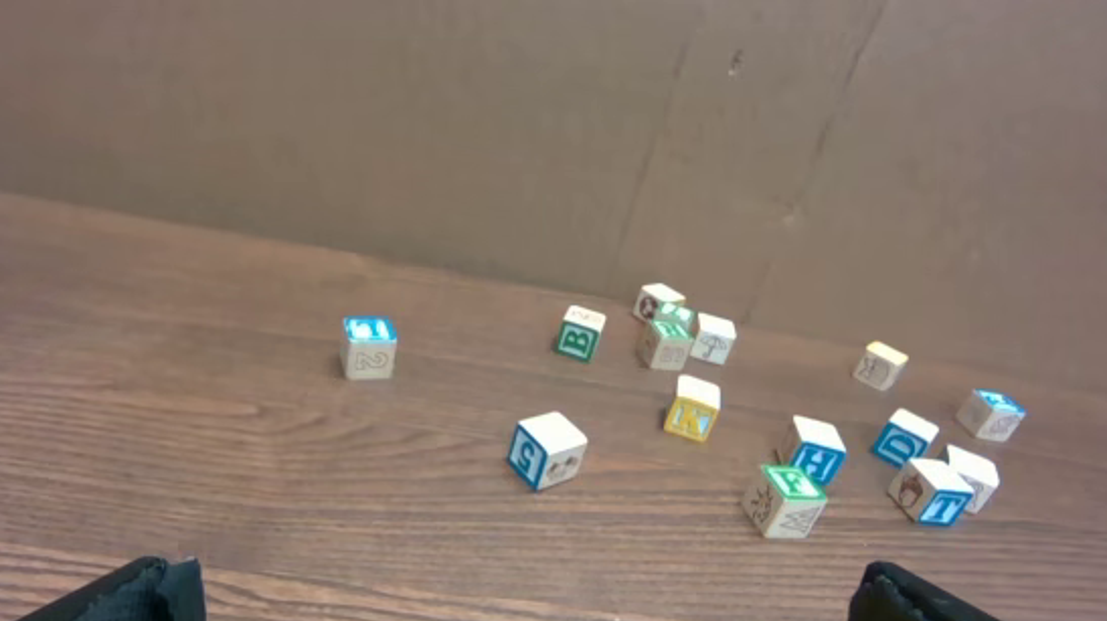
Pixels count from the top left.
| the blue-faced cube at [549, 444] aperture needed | 45 mm. |
